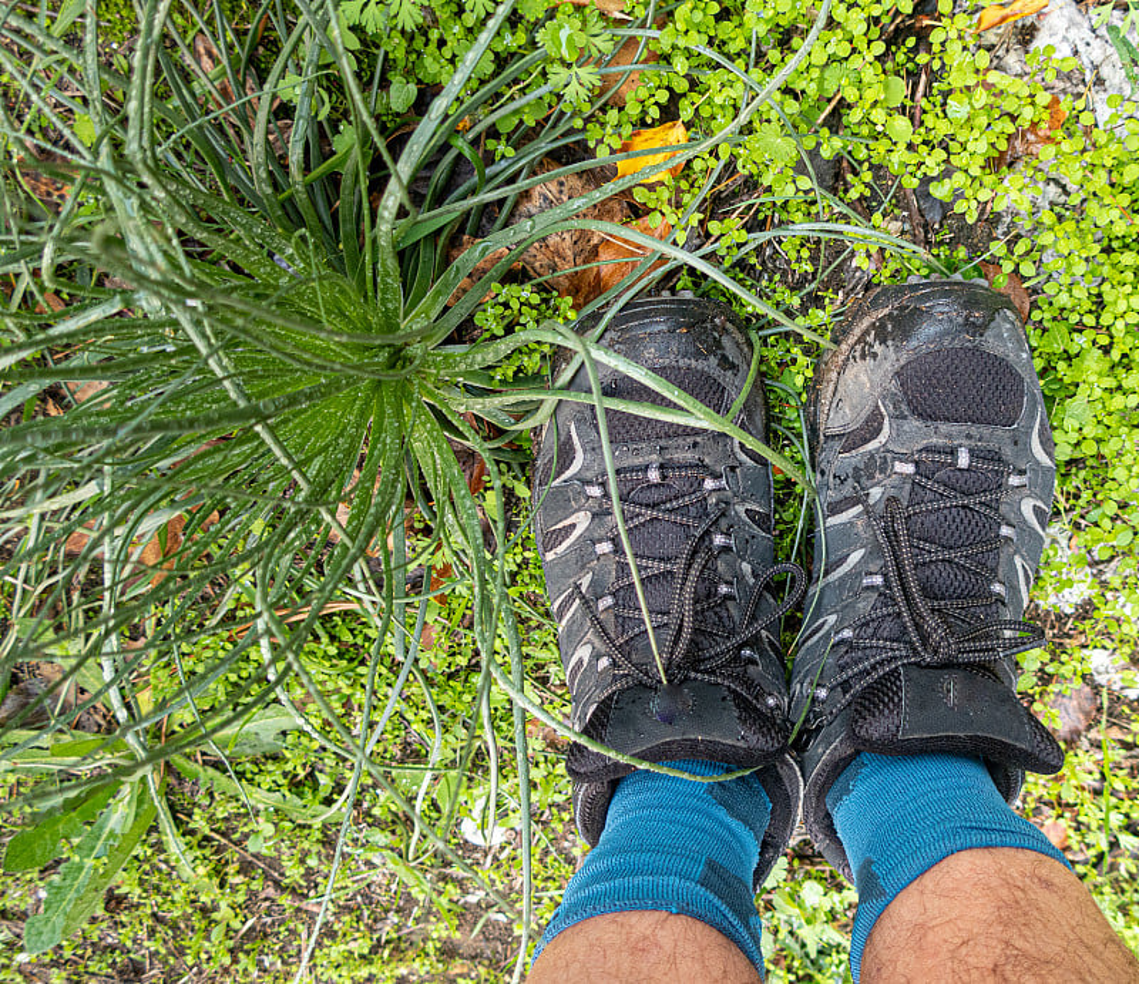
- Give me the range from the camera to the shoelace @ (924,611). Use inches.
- 16.4 in
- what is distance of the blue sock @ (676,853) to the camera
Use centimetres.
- 38.1 cm
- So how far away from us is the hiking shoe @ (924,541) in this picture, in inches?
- 17.2 in
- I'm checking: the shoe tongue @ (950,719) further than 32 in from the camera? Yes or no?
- No
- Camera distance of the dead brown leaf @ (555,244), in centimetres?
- 41.7 cm
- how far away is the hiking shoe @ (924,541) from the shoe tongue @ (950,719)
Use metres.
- 0.083 m
